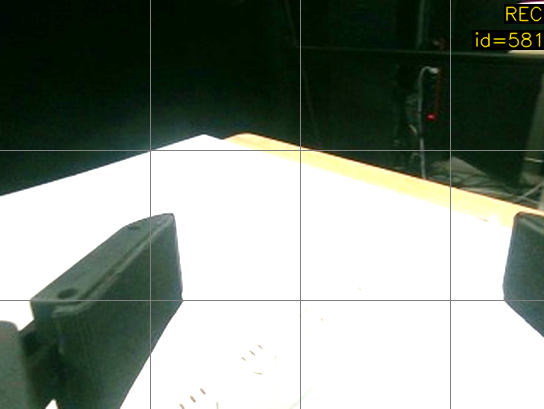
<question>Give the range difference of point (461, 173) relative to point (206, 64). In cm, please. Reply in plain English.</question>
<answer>by 63.3 centimetres</answer>
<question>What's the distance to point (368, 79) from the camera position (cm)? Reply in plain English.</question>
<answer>Maybe 155.4 centimetres.</answer>
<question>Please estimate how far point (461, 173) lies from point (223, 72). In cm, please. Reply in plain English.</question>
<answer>They're about 139.7 centimetres apart.</answer>
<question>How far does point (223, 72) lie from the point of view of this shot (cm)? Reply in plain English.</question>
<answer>About 142.1 centimetres.</answer>
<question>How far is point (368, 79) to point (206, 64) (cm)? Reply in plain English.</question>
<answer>It comes to 67.9 centimetres.</answer>
